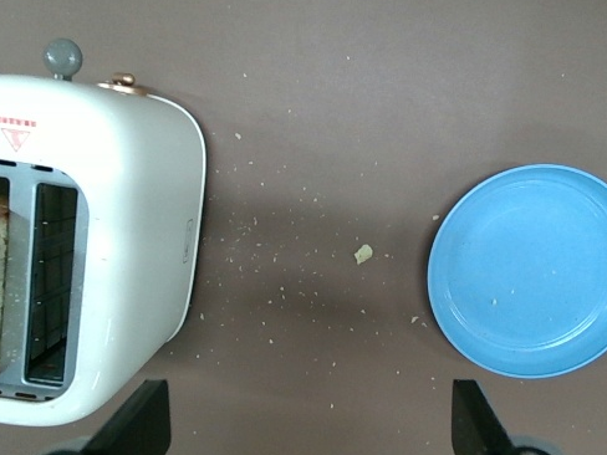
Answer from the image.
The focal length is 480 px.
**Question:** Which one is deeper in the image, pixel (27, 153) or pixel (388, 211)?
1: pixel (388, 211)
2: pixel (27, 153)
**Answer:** 1: pixel (388, 211)

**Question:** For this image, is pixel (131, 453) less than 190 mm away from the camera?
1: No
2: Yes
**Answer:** 2: Yes

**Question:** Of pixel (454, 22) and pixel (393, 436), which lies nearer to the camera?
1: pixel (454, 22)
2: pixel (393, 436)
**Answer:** 1: pixel (454, 22)

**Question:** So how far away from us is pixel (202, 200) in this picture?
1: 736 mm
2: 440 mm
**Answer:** 2: 440 mm

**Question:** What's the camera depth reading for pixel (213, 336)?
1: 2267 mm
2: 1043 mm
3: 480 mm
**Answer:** 3: 480 mm

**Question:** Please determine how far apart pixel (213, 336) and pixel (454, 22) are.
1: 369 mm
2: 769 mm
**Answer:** 1: 369 mm

